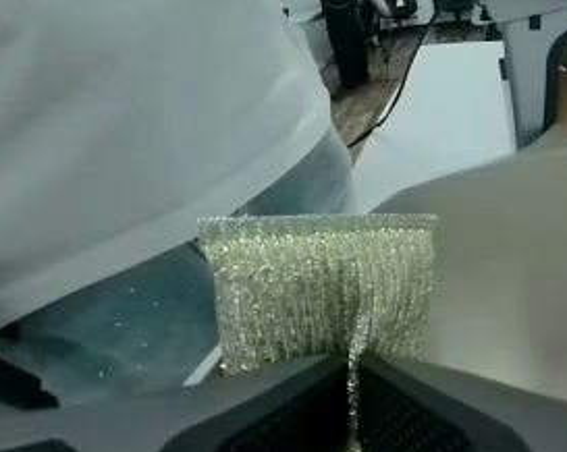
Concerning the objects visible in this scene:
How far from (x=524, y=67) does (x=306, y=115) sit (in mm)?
132

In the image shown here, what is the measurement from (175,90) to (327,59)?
279.4cm

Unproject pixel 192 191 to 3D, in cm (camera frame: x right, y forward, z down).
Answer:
(-4.3, 14.7, -1.5)

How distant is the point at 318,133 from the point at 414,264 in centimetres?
12.1

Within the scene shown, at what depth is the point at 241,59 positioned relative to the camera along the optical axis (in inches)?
6.02

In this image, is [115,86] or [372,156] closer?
[115,86]

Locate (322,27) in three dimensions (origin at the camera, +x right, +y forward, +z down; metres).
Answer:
(0.263, 2.293, -1.640)

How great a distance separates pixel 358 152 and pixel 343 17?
2.352 metres

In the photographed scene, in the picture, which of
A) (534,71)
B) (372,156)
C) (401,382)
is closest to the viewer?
(401,382)

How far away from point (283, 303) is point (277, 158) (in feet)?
0.297

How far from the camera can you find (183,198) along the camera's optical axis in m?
0.145

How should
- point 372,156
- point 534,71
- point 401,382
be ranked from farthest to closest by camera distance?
1. point 372,156
2. point 534,71
3. point 401,382

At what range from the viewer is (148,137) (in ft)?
0.429

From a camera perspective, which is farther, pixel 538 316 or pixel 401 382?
pixel 538 316

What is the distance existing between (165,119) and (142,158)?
0.064 feet

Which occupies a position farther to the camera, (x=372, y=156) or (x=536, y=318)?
(x=372, y=156)

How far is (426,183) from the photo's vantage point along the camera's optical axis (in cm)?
12.5

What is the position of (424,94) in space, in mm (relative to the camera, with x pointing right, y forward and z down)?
(200, 397, -194)

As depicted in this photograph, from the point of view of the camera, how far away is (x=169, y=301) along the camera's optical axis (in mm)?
171

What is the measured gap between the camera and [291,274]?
113mm

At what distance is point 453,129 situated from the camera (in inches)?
12.74

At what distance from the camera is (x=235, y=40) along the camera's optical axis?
0.487ft

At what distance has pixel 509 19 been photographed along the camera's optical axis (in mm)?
108
